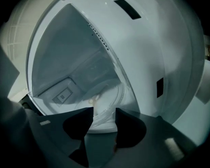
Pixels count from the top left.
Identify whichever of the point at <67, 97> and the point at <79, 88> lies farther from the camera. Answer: The point at <79, 88> is the more distant one.
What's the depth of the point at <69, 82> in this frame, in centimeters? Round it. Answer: Around 32cm.
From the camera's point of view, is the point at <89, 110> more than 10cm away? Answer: no
